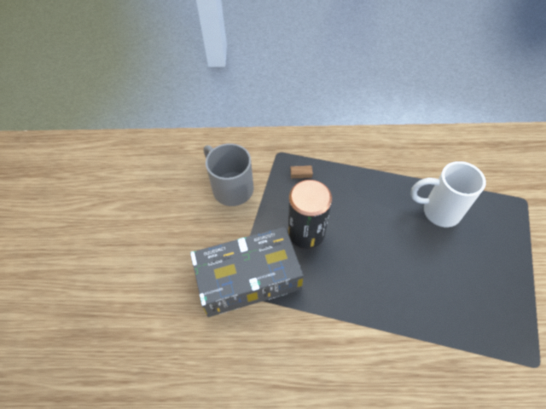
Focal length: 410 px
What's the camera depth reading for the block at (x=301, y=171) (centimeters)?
79.5 cm
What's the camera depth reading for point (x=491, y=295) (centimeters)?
67.4 cm
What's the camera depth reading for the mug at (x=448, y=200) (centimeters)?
68.2 cm
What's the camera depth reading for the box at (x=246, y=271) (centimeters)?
63.7 cm
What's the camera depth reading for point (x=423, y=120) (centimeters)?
177.2 cm
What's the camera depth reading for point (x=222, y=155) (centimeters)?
76.0 cm
